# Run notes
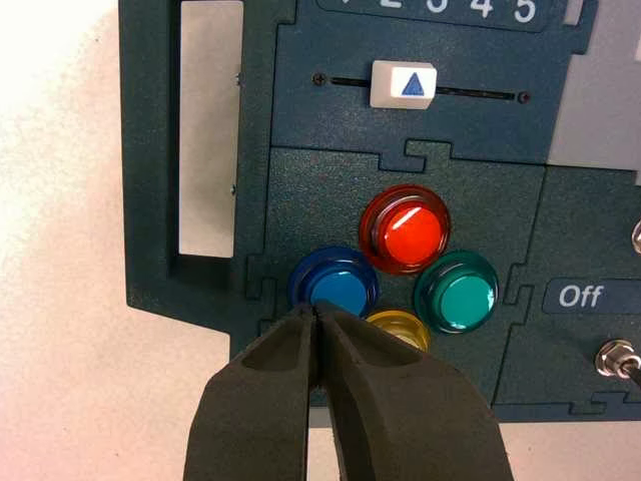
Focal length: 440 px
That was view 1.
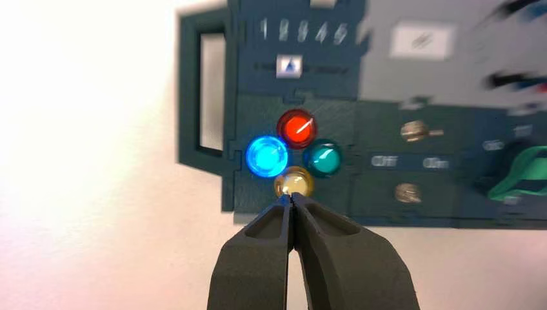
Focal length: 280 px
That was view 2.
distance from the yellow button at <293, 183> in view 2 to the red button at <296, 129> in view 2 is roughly 4 centimetres
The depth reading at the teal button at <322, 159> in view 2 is 23 centimetres.
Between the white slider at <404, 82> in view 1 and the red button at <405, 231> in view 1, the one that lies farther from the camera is the red button.
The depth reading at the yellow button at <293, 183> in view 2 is 23 centimetres.
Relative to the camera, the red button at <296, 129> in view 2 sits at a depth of 23 centimetres.
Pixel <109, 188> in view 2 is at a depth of 32 centimetres.
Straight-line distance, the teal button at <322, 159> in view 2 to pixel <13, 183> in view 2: 34 centimetres.
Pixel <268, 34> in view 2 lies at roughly 22 centimetres from the camera.
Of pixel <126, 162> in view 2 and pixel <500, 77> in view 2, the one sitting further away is pixel <126, 162> in view 2.
